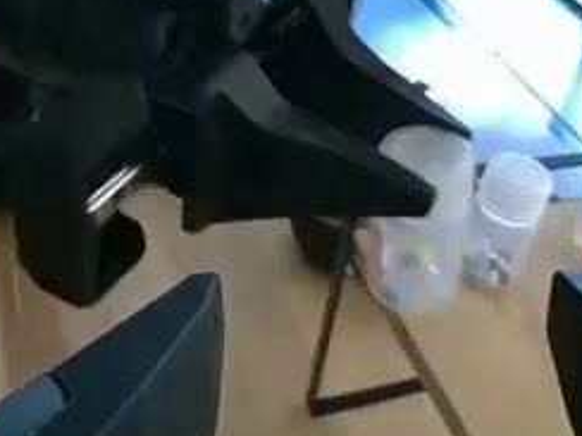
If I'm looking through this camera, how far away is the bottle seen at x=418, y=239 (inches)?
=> 10.5
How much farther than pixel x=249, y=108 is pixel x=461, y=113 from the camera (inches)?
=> 83.3
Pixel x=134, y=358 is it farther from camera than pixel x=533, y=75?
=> No
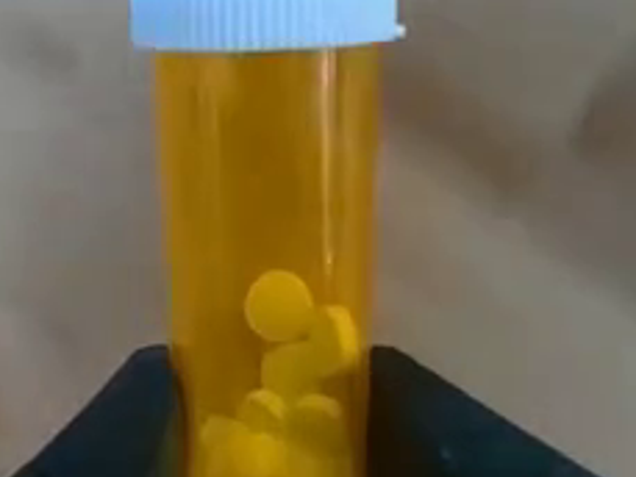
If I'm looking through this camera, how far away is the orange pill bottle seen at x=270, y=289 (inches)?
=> 3.6
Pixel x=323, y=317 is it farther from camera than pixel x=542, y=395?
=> No
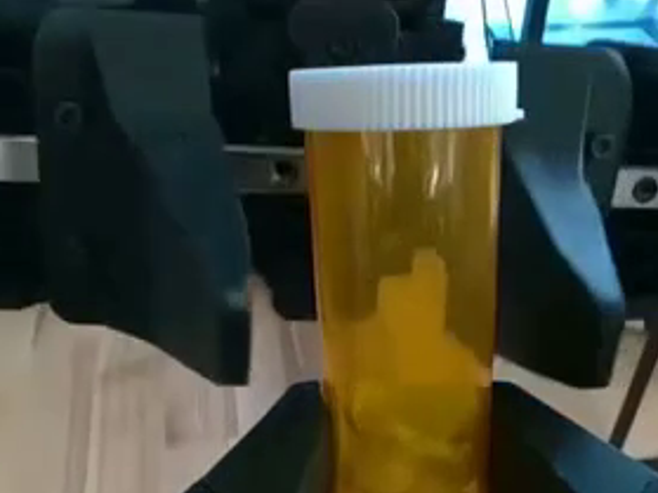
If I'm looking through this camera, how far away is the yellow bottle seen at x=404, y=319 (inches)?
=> 3.6
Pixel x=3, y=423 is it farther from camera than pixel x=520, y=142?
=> Yes
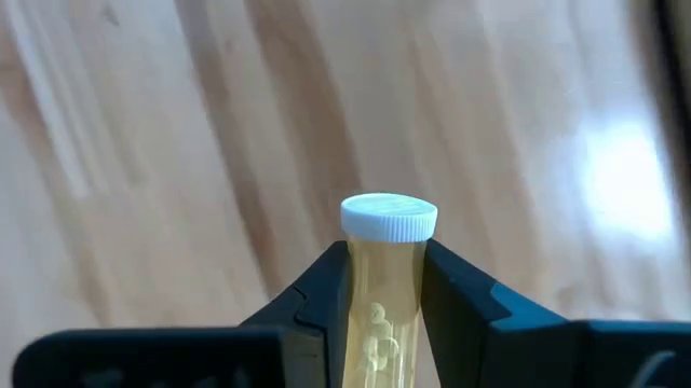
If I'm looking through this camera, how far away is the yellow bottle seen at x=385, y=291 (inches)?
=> 3.7
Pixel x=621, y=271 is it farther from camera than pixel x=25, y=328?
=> Yes
